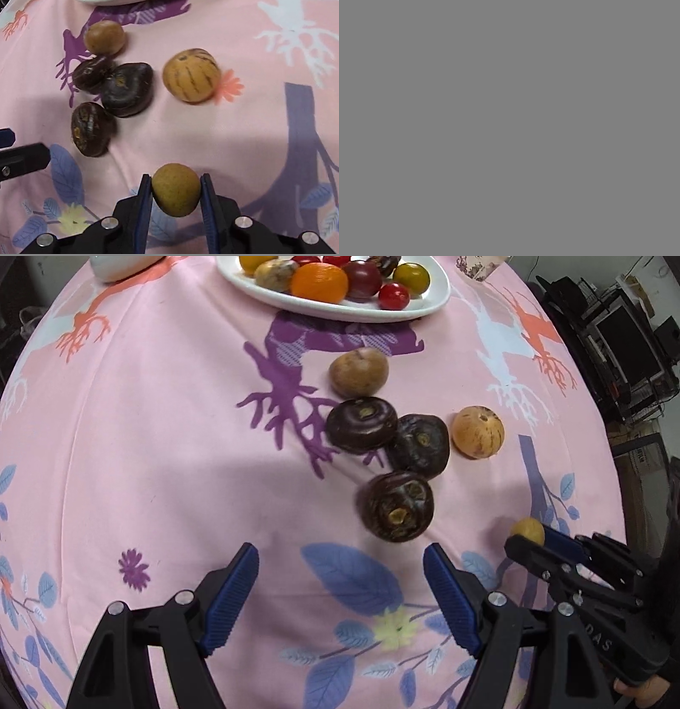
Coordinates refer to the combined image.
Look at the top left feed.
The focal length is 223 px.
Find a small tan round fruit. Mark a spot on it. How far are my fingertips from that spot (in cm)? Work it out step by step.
Where the fingertips would meet: at (179, 186), depth ≈ 12.9 cm
Small tan round fruit: at (176, 194), depth ≈ 10.7 cm
Ahead = object depth − fingertip depth = 10.7 − 12.9 = -2.2 cm
Right of the fingertips ≈ -0.2 cm
Down from the fingertips ≈ -0.2 cm
Distance = √(ahead² + right² + down²) = √((-2.2)² + (-0.2)² + (-0.2)²) = 2.2 cm
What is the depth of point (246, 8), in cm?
19.6
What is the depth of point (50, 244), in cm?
6.1
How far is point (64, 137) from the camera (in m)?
0.20
